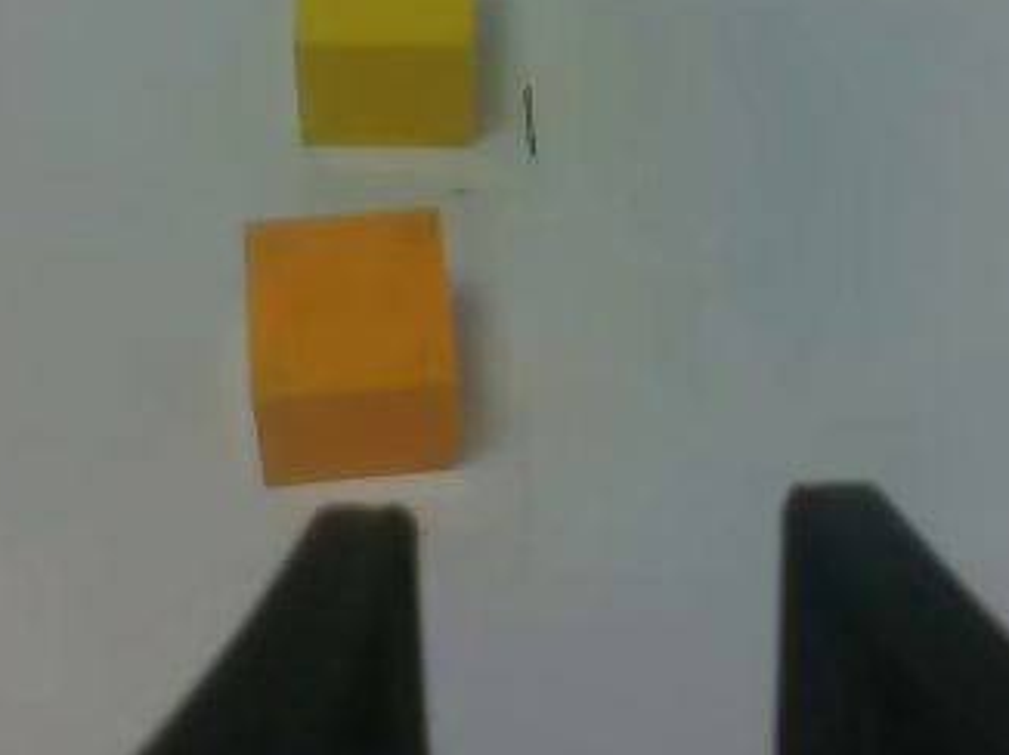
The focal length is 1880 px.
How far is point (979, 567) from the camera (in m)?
0.370
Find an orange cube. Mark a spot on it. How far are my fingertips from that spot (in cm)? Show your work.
Where the fingertips would meet: at (559, 586), depth: about 12.0 cm
Orange cube: at (351, 345), depth: about 35.8 cm
Forward = object depth - fingertip depth = 35.8 - 12.0 = 23.8 cm
Right of the fingertips: about -3.5 cm
Down from the fingertips: about 1.4 cm
Straight-line distance = sqrt(forward^2 + right^2 + down^2) = sqrt(23.8^2 + (-3.5)^2 + 1.4^2) = 24.1 cm
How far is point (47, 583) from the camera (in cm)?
35.8
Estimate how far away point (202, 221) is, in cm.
41.0
